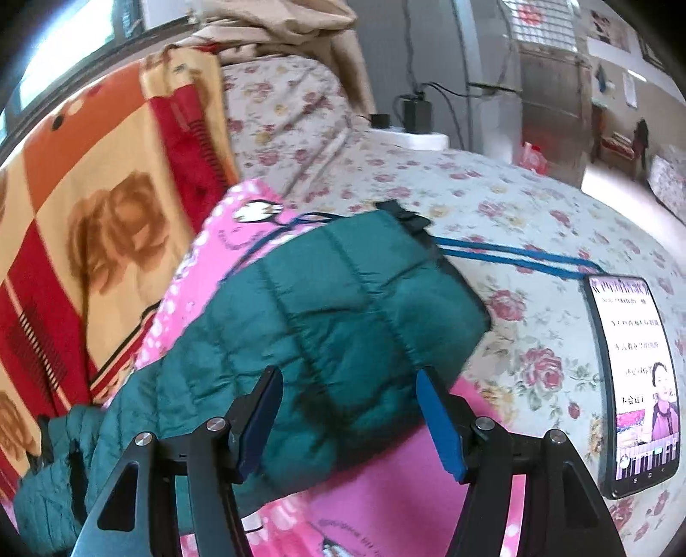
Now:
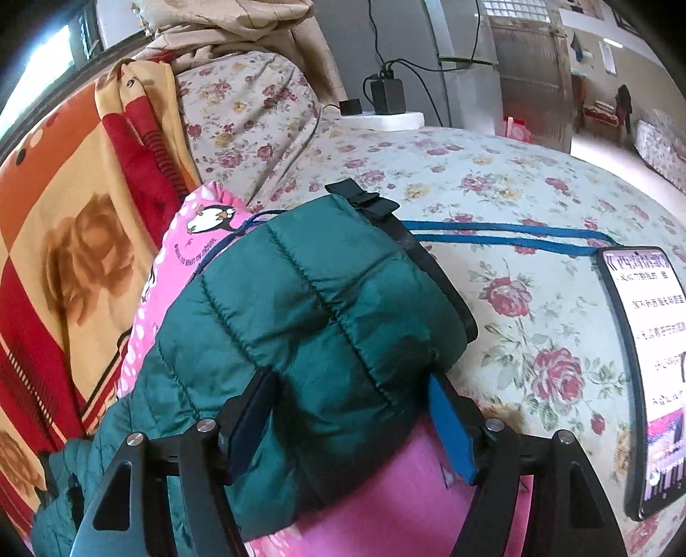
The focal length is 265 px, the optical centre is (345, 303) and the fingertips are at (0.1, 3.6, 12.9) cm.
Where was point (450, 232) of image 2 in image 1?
[465, 249]
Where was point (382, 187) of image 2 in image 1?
[408, 204]
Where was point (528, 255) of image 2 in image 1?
[526, 274]
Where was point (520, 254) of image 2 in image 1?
[520, 272]
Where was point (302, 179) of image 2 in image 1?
[334, 186]
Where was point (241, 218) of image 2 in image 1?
[288, 215]
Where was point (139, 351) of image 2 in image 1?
[167, 325]
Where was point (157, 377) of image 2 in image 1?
[200, 344]
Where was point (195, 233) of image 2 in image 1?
[242, 222]
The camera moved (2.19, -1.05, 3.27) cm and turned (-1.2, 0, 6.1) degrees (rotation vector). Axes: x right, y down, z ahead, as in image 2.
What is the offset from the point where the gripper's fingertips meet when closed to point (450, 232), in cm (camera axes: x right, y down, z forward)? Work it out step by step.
Match in image 1: (465, 249)
Lens distortion: small
Corrected for the turn = (465, 249) rotated by (1.2, 0, -6.1) degrees = (459, 231)
Parallax in x = 459 - 450 = 9 px, too small to triangulate
Depth by eye ≈ 17.5 cm
Right of the camera ≈ 7.6 cm
Down from the camera ≈ -5.1 cm
From the fingertips = (right, down, depth) - fingertips = (7.6, -5.1, 17.5) - (0.1, 3.6, 12.9) = (7.5, -8.7, 4.6) cm
Between the fingers? no
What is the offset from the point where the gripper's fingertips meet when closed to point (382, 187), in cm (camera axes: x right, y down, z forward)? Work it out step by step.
Match in image 1: (408, 204)
Lens distortion: too large to triangulate
Depth by eye ≈ 23.8 cm
Right of the camera ≈ 3.6 cm
Down from the camera ≈ -11.3 cm
From the fingertips = (right, down, depth) - fingertips = (3.6, -11.3, 23.8) - (0.1, 3.6, 12.9) = (3.5, -14.9, 10.9) cm
Between the fingers? no
